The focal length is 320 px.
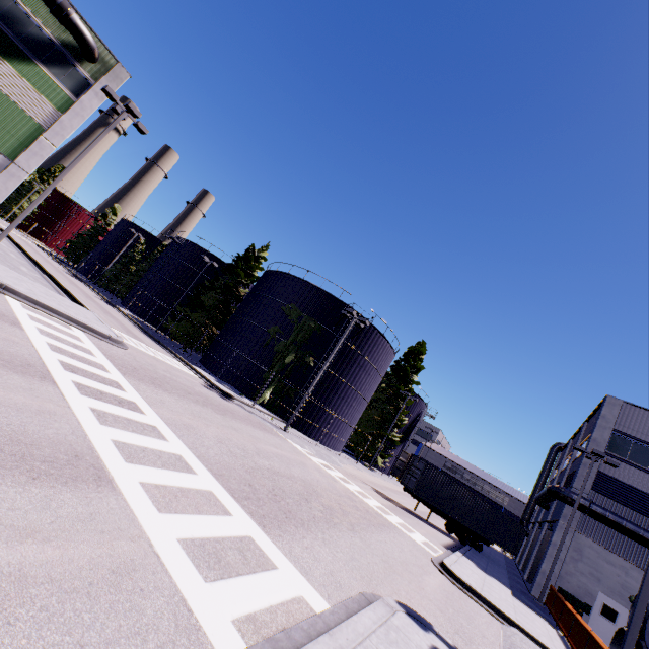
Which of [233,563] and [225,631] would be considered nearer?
[225,631]

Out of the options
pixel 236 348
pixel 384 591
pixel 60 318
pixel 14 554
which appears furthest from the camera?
pixel 236 348

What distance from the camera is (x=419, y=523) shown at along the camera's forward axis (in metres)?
21.8

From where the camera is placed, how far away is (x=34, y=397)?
621 centimetres

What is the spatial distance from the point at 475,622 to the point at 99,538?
36.2ft

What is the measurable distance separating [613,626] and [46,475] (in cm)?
3044

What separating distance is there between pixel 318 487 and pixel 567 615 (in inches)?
532

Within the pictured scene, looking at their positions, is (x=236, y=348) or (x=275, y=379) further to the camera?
(x=236, y=348)

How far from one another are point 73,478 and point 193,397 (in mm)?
11168

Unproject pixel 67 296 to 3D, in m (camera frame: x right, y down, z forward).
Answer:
(-17.13, -1.86, 21.62)

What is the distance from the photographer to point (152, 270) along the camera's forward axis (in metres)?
45.3

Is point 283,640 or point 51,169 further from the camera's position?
point 51,169

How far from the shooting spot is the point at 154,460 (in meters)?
6.75

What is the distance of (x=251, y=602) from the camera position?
4.50 metres

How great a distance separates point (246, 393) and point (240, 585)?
81.1 feet

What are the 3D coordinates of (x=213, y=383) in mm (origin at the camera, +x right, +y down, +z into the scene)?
(-7822, 4179, 22859)

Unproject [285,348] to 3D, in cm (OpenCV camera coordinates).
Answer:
(-356, 217, 2959)

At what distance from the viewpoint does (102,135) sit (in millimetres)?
16453

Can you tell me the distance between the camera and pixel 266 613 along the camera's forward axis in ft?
14.7

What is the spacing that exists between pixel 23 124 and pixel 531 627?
3687 centimetres

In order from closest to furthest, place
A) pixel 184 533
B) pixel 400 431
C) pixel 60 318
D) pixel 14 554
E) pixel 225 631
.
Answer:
1. pixel 14 554
2. pixel 225 631
3. pixel 184 533
4. pixel 60 318
5. pixel 400 431

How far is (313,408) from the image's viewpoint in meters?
29.5

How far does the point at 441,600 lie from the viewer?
9.55 metres
